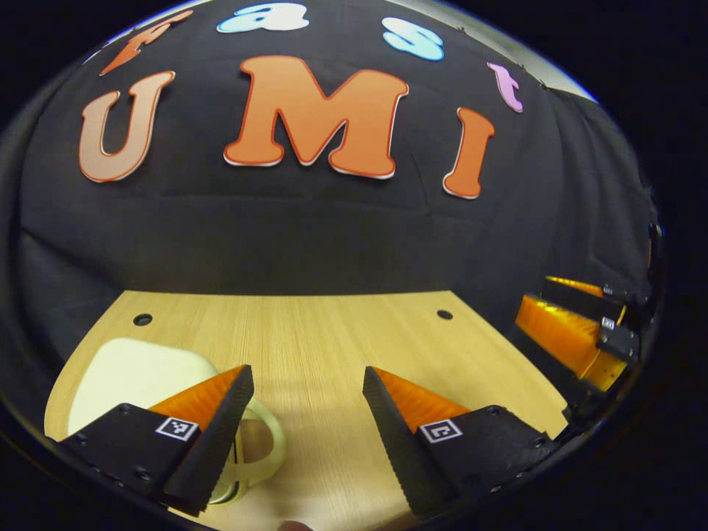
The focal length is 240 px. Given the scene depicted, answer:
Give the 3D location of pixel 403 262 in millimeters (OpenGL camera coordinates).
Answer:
(147, 11, -694)

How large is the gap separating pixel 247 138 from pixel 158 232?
330mm

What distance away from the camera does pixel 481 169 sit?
56.9cm

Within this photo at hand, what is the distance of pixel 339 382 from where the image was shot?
411 millimetres

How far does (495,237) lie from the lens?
75.3 cm

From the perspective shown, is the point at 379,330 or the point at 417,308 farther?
the point at 417,308

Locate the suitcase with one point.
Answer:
(135, 376)

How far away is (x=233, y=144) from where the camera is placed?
0.375 metres

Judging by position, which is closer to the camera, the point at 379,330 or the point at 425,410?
the point at 425,410

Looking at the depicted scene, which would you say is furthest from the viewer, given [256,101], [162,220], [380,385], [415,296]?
[415,296]

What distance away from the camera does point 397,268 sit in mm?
703

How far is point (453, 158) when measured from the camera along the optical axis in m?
0.539

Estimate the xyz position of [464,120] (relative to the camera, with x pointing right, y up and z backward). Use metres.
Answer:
(0.325, 0.436, -0.472)

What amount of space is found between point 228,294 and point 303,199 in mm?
365

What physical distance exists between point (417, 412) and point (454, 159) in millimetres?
651

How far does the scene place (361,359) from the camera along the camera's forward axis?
1.577ft

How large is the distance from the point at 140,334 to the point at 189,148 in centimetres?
51.0

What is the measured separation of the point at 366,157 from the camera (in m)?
0.479
